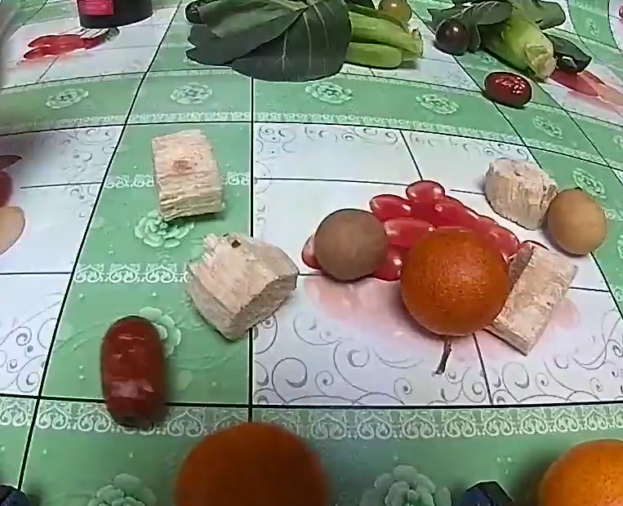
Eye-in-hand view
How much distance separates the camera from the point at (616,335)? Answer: about 15.4 cm
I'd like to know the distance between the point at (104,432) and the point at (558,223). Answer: about 16.8 cm
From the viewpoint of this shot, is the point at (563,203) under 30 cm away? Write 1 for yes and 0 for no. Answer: 1
